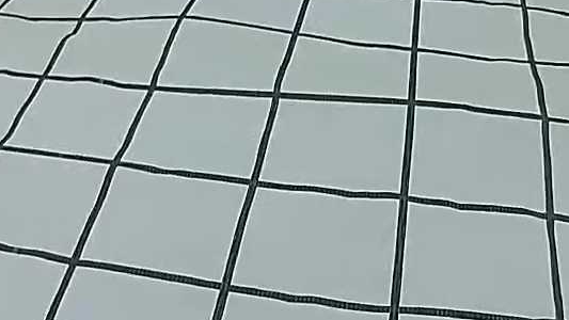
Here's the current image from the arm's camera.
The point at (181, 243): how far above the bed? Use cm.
0.0 cm
